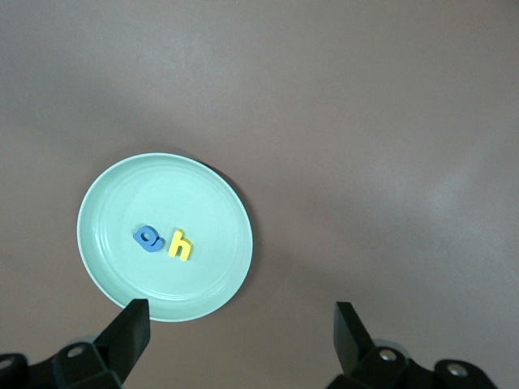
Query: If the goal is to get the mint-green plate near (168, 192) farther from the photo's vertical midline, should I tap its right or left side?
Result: right
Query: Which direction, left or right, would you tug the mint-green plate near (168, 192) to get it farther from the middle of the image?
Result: left
